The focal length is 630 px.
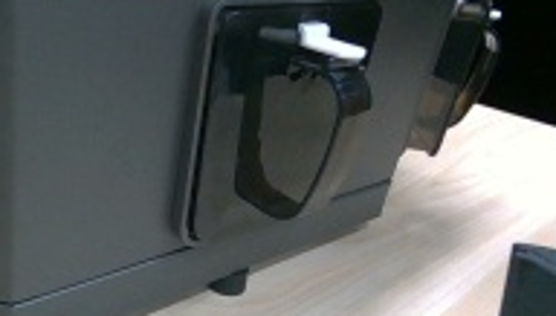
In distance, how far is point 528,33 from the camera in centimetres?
94.3

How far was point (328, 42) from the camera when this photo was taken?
19.5 centimetres

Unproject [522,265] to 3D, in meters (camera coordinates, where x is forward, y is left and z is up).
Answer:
(0.098, -0.034, -0.016)

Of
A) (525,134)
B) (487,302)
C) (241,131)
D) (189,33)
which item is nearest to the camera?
(189,33)

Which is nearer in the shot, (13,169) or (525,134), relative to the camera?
(13,169)

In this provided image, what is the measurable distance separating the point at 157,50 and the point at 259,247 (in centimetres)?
10.4

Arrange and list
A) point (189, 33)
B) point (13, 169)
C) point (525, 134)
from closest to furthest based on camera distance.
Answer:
point (13, 169)
point (189, 33)
point (525, 134)

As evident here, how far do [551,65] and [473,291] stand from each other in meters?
0.727

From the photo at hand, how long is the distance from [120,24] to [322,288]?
0.144 metres

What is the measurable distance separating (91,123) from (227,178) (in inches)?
2.23

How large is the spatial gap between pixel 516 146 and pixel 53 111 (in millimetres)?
402

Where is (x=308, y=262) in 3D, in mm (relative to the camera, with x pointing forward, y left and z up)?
(271, -12, -44)

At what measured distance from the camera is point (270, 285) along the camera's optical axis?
24.7cm

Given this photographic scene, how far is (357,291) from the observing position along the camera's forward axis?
0.849ft

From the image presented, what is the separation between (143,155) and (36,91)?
42 mm

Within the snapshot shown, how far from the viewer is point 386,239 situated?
0.306m

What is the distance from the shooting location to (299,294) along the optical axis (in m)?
0.246

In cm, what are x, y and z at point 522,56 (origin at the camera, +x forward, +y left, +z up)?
(95.0, -32.0, 13.3)

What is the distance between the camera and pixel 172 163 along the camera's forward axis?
186 mm

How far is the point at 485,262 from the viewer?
0.305 metres

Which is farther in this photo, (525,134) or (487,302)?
(525,134)

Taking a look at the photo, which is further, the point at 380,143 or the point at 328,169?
the point at 380,143

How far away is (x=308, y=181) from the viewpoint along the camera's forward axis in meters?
0.205
